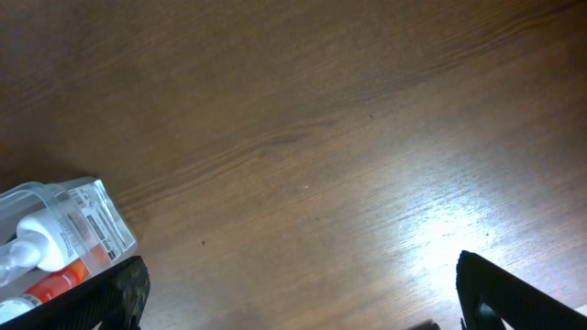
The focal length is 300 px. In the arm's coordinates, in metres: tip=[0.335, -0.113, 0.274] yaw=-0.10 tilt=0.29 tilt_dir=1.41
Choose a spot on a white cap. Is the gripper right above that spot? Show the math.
White cap: at (23, 253)
Where the gripper would land: (288, 159)
Offset right in the image ≈ -0.242 m
Offset up in the image ≈ -0.074 m
Image right, in the arm's axes = (cos(yaw), sin(yaw)) = (cos(-0.10), sin(-0.10)) = (0.995, -0.100)
Image up, in the arm's axes = (-sin(yaw), cos(yaw)) = (0.100, 0.995)
Move = offset right × image right + offset up × image up = -0.242 × (0.995, -0.100) + (-0.074) × (0.100, 0.995) = (-0.248, -0.049) m
New position = tip + move = (0.335, -0.113) + (-0.248, -0.049) = (0.087, -0.162) m
Distance to move = √((-0.248)² + (-0.049)²) = 0.253 m
Lined up (within 0.02 m)? 0.253 ≥ 0.02, so no
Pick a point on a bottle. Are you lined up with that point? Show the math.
Bottle: at (64, 280)
Where the gripper would land: (288, 159)
Offset right in the image ≈ -0.229 m
Offset up in the image ≈ -0.115 m
Image right, in the arm's axes = (cos(yaw), sin(yaw)) = (cos(-0.10), sin(-0.10)) = (0.995, -0.100)
Image up, in the arm's axes = (-sin(yaw), cos(yaw)) = (0.100, 0.995)
Move = offset right × image right + offset up × image up = -0.229 × (0.995, -0.100) + (-0.115) × (0.100, 0.995) = (-0.239, -0.092) m
New position = tip + move = (0.335, -0.113) + (-0.239, -0.092) = (0.096, -0.205) m
Distance to move = √((-0.239)² + (-0.092)²) = 0.256 m
Lined up (within 0.02 m)? 0.256 ≥ 0.02, so no
